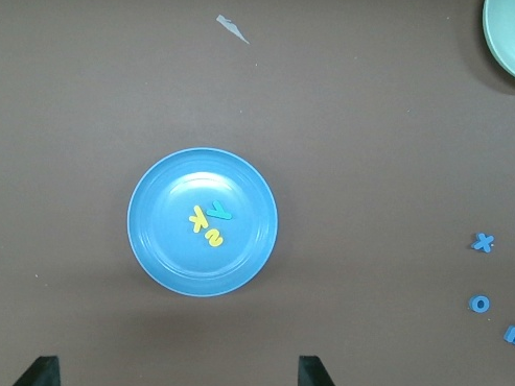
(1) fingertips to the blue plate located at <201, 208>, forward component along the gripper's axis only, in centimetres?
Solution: 38.8
